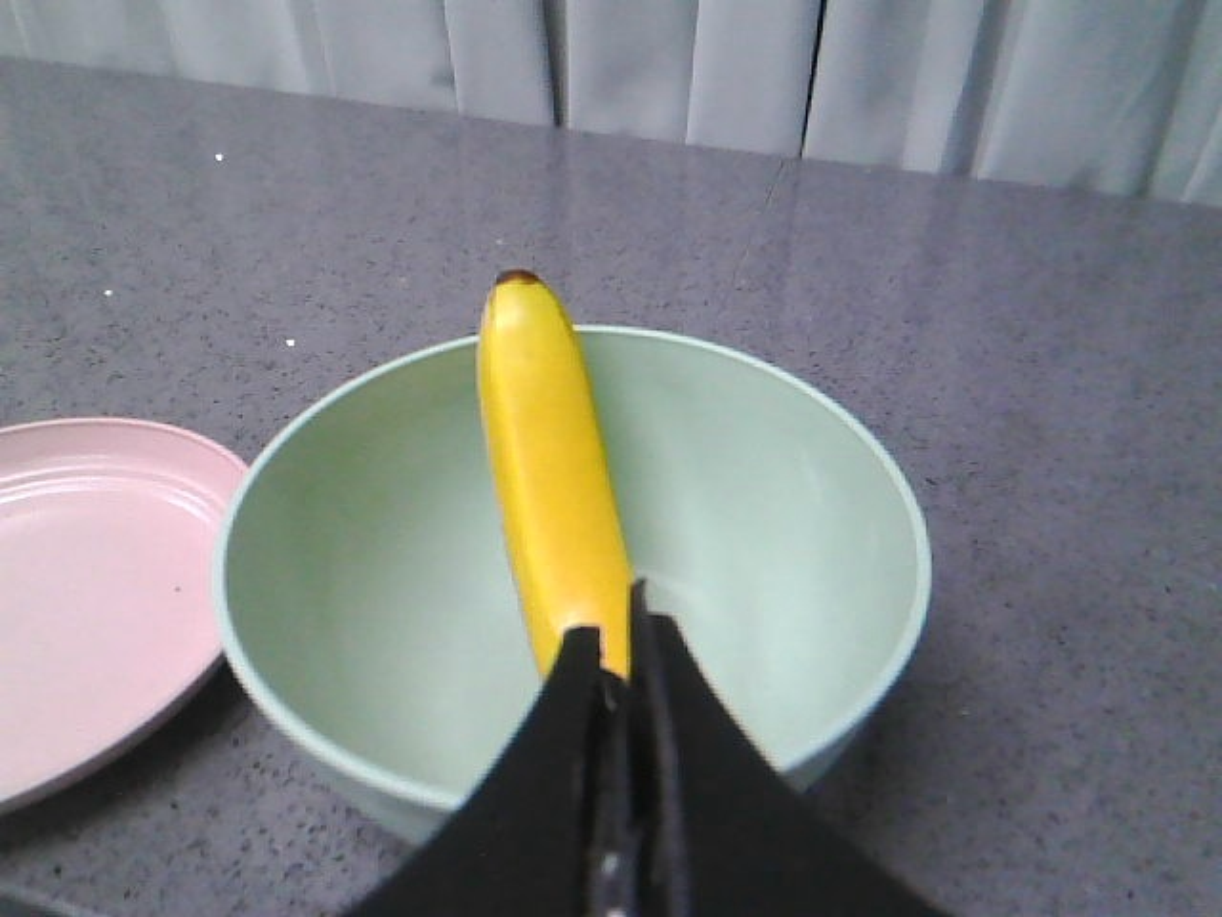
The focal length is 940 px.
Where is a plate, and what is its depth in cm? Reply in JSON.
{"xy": [111, 501], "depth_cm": 40.4}
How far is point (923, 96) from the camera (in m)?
0.672
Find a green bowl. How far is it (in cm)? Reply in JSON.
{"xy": [774, 526], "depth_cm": 33.4}
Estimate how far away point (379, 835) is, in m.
0.293
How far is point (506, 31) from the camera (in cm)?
72.4
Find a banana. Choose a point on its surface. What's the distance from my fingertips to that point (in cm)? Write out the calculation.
Where the fingertips would meet: pixel (629, 694), depth ~ 11.7 cm
Banana: pixel (569, 564), depth ~ 29.3 cm
Forward = object depth - fingertip depth = 29.3 - 11.7 = 17.6 cm
Right of the fingertips ~ -1.4 cm
Down from the fingertips ~ 0.8 cm
Distance = sqrt(forward**2 + right**2 + down**2) = sqrt(17.6**2 + (-1.4)**2 + 0.8**2) = 17.7 cm
